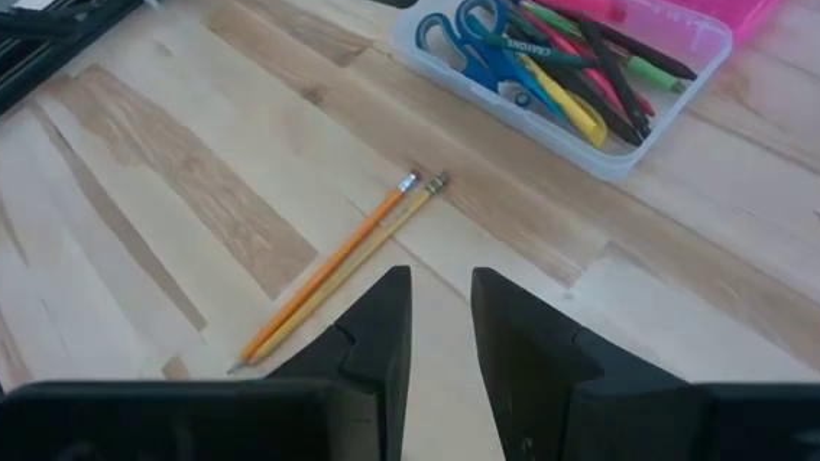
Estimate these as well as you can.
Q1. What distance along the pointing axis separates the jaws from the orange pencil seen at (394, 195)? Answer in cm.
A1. It's 23.1 centimeters.

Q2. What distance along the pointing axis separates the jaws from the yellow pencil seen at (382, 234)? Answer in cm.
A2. It's 21.2 centimeters.

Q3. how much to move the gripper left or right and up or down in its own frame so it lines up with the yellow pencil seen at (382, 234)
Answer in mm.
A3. The gripper should go 21 millimeters to the left and 83 millimeters down.

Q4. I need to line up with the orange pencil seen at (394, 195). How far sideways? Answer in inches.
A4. Close to 0.5 inches to the left.

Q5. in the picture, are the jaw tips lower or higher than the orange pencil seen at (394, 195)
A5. The jaw tips are lower in the picture.

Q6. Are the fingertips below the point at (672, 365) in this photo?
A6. No.

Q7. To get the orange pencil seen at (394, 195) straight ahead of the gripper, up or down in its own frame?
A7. You'd move down.

